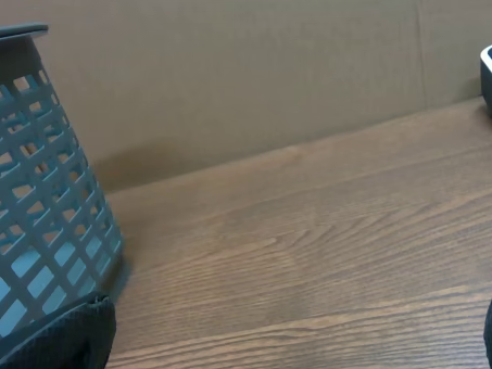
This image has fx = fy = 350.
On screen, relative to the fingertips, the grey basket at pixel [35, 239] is higher.
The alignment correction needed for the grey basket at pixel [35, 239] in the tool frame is 21 cm to the left and 9 cm down.
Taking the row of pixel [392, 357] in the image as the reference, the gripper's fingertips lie above it.
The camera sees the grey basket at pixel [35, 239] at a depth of 29 cm.
